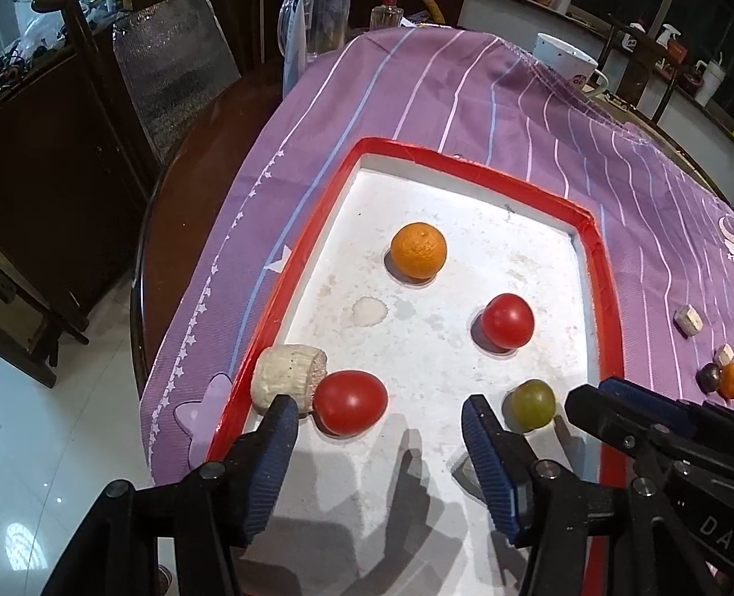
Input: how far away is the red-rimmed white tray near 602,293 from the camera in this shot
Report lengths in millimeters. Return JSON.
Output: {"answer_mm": 207}
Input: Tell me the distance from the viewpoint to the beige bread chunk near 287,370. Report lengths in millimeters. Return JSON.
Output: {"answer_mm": 148}
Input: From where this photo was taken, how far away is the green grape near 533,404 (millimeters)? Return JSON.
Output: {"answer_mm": 159}
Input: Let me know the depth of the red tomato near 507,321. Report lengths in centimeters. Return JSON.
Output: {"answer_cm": 17.8}
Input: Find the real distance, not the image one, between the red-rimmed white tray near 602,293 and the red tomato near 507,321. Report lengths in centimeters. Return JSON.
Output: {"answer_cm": 9.8}
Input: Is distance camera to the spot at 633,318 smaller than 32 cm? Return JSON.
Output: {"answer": true}
